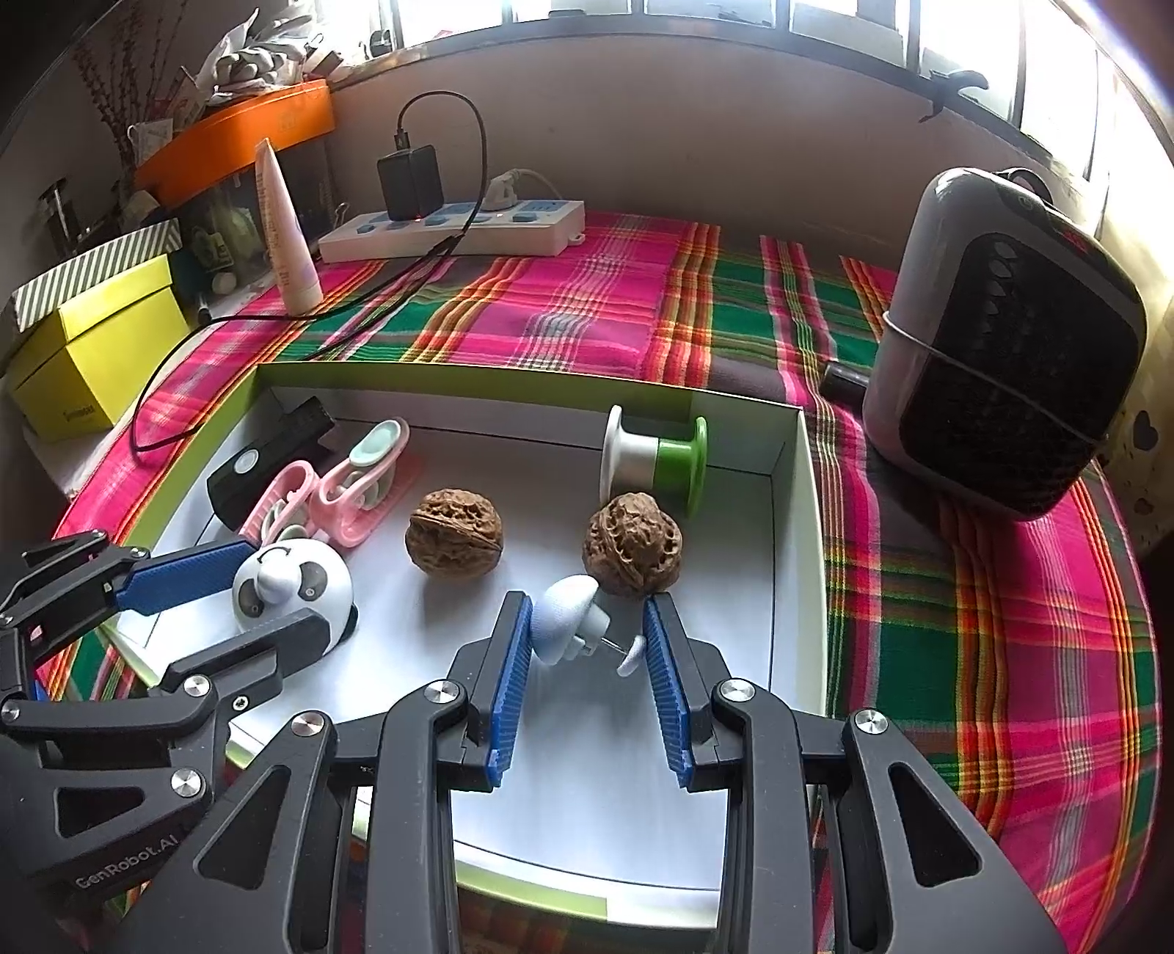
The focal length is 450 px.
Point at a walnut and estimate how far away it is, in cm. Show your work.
Position in the image: (454, 528)
Endpoints: (446, 577), (464, 490)
Apparent size = sqrt((464 - 446)^2 + (577 - 490)^2) = 89 px
True size ≈ 2.7 cm
Depth = focal length * true size / apparent size = 450 * 2.7 / 89 = 13.7 cm
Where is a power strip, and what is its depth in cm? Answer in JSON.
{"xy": [540, 227], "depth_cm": 28.4}
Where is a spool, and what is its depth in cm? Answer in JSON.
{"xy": [637, 461], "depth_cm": 13.4}
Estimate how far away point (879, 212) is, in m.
0.312
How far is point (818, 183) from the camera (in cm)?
31.7
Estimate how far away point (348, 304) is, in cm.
27.1
